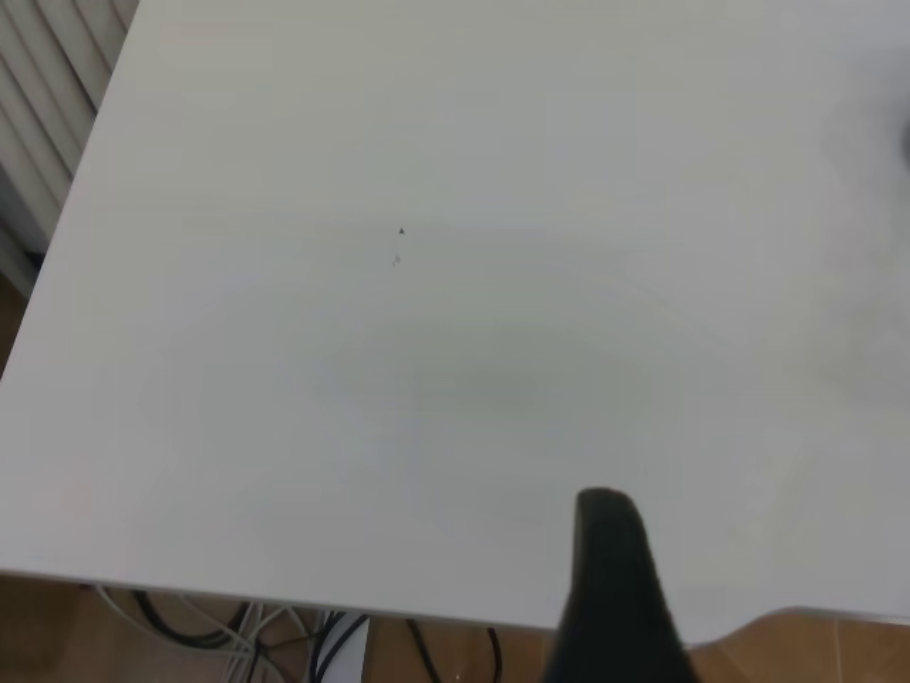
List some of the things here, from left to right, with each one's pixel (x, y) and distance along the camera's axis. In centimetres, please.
1. white radiator: [59, 59], 70.1 cm
2. black cable: [215, 639], 120.0 cm

